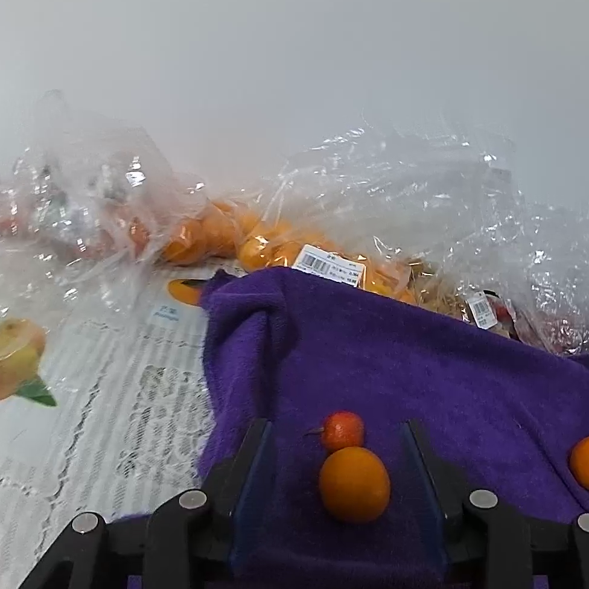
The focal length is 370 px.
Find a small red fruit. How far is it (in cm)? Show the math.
Position in the image: (342, 430)
Opposite edges: (321, 435), (364, 426)
Apparent span = √((364 - 321)² + (435 - 426)²) = 44 px
Physical span ≈ 2.2 cm
Depth = focal length × physical span / apparent span = 370 × 2.2 / 44 = 18.5 cm
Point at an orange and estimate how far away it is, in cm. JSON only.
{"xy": [354, 483], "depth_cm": 15.0}
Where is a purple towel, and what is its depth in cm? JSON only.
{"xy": [404, 362], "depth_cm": 28.3}
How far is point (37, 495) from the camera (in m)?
0.11
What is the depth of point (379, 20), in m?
0.29
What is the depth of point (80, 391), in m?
0.16
